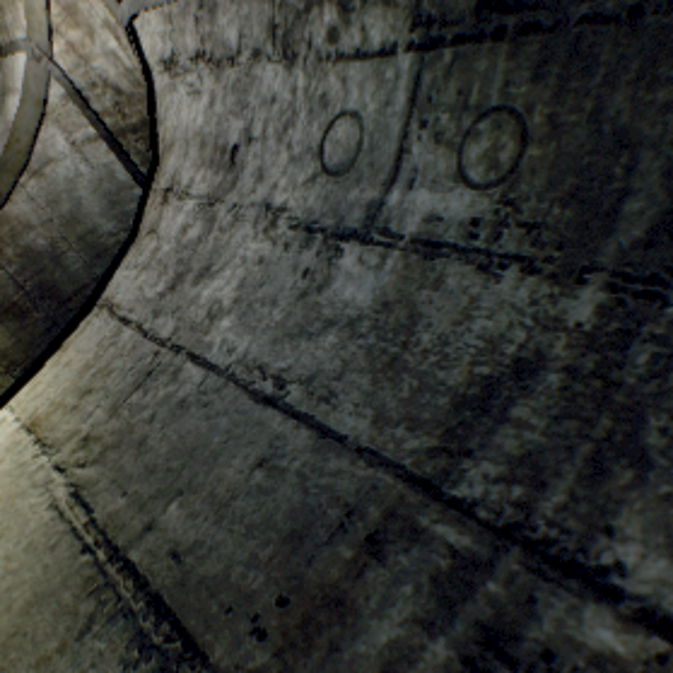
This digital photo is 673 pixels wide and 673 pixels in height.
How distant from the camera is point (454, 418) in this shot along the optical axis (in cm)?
102

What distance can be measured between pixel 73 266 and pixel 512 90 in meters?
2.84

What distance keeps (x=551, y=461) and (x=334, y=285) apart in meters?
0.51

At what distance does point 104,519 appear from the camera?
1260mm

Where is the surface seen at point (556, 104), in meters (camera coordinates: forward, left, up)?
(1.09, -0.27, 0.30)

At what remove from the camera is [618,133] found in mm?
1022

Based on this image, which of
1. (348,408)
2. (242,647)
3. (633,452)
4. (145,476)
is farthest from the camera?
(145,476)

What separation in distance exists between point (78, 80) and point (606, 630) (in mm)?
2871

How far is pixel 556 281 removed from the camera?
1025mm

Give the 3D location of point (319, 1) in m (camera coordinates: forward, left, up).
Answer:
(1.48, 0.04, 0.63)

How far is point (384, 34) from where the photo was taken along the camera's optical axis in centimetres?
136

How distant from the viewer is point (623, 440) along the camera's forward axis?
34.7 inches

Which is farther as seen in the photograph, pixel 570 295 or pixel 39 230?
pixel 39 230

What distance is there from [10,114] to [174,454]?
261 cm

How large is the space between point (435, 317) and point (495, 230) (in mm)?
141

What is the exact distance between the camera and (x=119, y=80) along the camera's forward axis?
2.90 meters

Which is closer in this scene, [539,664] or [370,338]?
[539,664]

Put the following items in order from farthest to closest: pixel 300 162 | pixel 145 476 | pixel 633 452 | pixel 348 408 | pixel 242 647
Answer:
1. pixel 300 162
2. pixel 145 476
3. pixel 348 408
4. pixel 242 647
5. pixel 633 452

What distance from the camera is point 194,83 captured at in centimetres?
189

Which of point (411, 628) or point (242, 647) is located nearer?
point (411, 628)

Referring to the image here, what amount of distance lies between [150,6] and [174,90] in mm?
251

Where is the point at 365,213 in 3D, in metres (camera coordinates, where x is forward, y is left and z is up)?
(1.32, -0.04, 0.20)

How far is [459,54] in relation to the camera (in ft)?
4.04
